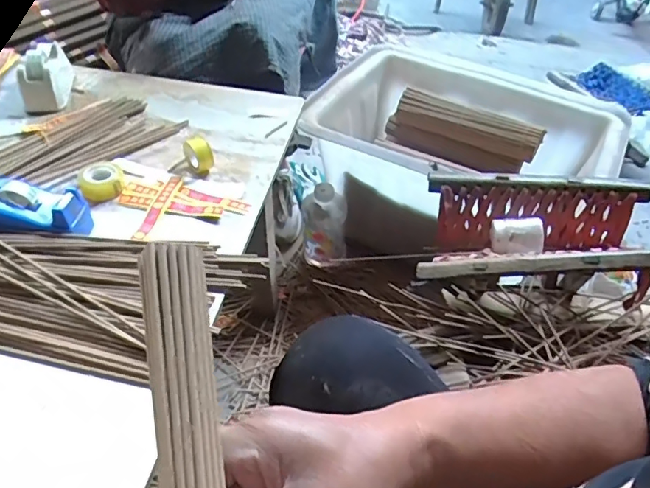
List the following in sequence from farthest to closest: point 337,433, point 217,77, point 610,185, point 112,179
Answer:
1. point 217,77
2. point 610,185
3. point 112,179
4. point 337,433

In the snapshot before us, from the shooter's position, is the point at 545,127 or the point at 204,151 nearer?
the point at 204,151

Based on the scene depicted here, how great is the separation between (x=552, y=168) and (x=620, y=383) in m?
0.922

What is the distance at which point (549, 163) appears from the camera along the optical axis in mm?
1122

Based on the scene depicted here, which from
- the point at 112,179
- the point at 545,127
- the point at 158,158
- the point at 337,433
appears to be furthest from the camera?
the point at 545,127

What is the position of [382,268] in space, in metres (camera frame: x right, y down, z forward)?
(0.124, 0.053, 1.115)

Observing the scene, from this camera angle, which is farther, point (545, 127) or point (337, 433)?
point (545, 127)

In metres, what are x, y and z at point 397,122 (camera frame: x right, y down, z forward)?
(0.168, -0.282, 1.203)

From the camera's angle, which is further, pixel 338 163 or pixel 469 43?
pixel 469 43

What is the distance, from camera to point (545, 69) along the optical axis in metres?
1.838

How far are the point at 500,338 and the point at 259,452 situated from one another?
53.7 cm

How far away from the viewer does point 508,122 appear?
1122 millimetres

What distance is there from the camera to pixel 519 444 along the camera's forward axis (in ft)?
0.906

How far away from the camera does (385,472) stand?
0.785 feet

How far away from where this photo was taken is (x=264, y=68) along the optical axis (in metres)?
0.866

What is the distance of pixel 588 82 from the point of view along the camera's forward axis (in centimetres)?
147.9

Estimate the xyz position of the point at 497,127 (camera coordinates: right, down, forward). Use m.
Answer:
(0.371, -0.252, 1.121)

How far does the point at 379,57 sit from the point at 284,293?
599 millimetres

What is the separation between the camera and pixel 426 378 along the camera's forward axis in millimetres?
440

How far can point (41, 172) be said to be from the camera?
60.9cm

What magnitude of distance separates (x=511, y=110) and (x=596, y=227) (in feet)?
1.565

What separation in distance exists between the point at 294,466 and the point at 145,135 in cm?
57.4

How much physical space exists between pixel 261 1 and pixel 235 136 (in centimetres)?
40.4
